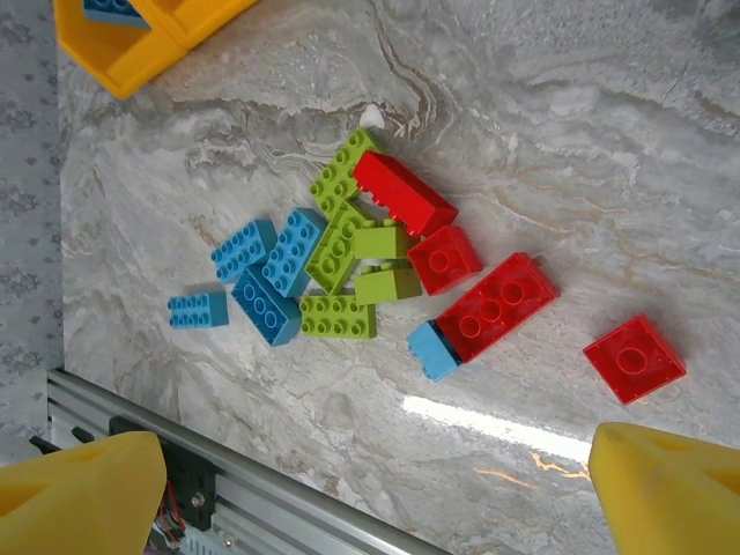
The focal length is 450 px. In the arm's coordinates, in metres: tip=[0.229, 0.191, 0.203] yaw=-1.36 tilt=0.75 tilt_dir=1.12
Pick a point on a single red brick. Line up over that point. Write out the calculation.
Single red brick: pixel (634, 359)
Where the gripper would land: (579, 337)
Gap right in the image: about 0.028 m
Gap up in the image: about -0.006 m
Image right, in the arm's axes = (cos(yaw), sin(yaw)) = (cos(-1.36), sin(-1.36)) = (0.209, -0.978)
Image up, in the arm's axes = (-sin(yaw), cos(yaw)) = (0.978, 0.209)
Move = gap right * image right + gap up * image up = 0.028 * (0.209, -0.978) + (-0.006) * (0.978, 0.209) = (0.000, -0.029) m
New position = tip + move = (0.229, 0.191) + (0.000, -0.029) = (0.229, 0.162) m
Distance to move = sqrt(0.000^2 + (-0.029)^2) = 0.029 m
Lined up already (within 0.02 m)? 0.029 >= 0.02, so no
